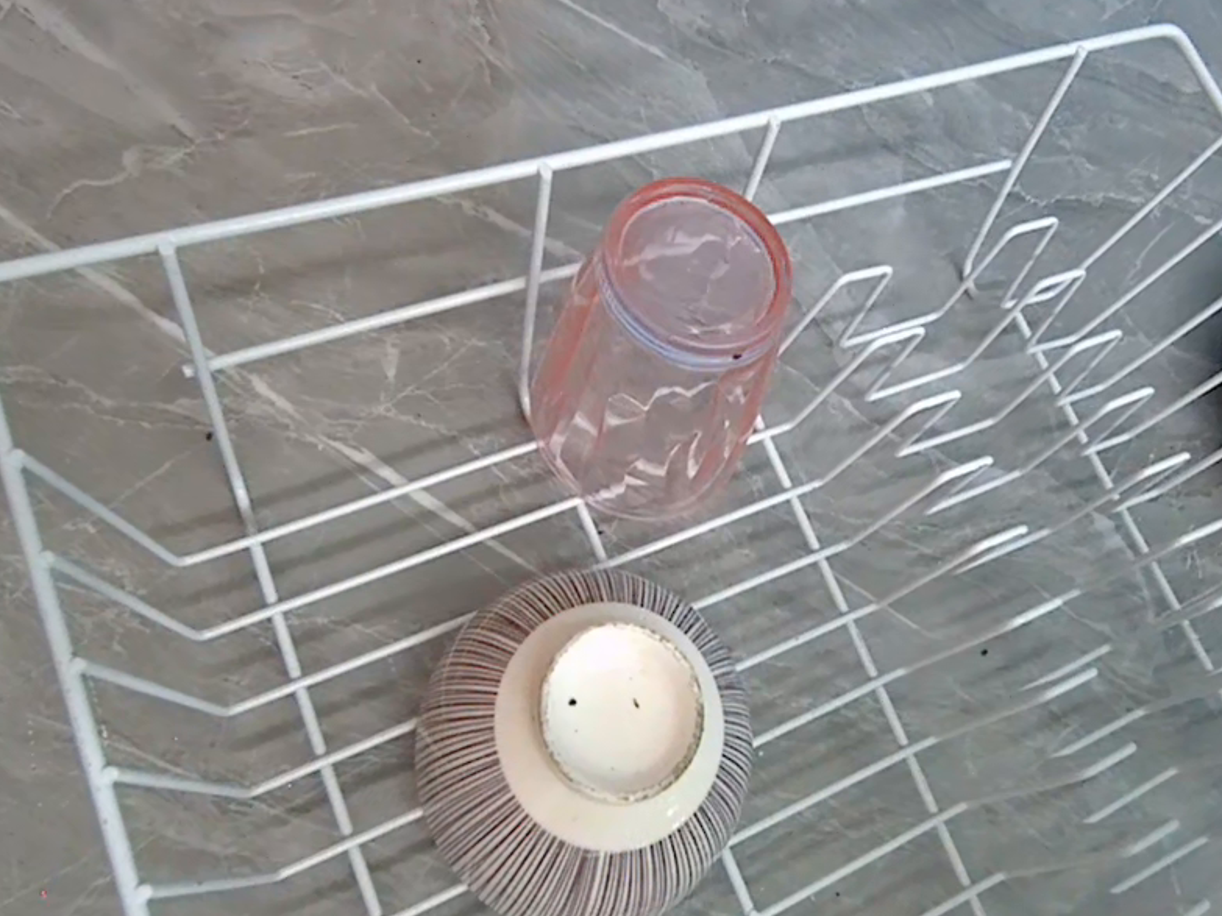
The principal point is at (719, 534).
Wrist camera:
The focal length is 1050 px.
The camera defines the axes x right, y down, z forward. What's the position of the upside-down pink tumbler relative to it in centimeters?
[-0.8, -5.0, 31.5]

